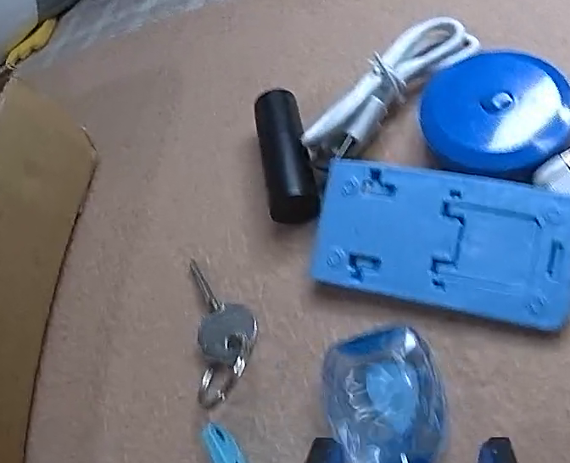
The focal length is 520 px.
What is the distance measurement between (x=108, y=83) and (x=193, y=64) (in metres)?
0.067

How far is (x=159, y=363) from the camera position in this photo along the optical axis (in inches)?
7.14

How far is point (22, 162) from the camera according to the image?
20.4cm

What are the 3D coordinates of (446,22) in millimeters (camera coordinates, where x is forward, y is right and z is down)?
(182, 57, -82)

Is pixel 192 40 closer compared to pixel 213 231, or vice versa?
pixel 213 231

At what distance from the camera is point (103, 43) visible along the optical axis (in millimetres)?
324

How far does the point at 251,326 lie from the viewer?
0.552ft

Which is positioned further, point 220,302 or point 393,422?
point 220,302

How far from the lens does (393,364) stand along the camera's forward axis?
0.423 feet

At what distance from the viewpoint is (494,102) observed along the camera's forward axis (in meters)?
0.152

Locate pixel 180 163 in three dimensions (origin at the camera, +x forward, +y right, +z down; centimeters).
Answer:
(22.3, -4.6, -3.0)

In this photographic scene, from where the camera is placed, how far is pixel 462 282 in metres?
0.136

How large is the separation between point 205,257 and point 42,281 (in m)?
0.083

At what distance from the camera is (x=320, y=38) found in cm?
22.2

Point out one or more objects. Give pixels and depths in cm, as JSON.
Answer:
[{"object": "small bottle", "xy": [388, 410], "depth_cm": 12.2}]

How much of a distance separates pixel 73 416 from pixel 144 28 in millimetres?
227

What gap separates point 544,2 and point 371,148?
3.83 inches

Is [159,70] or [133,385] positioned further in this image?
[159,70]
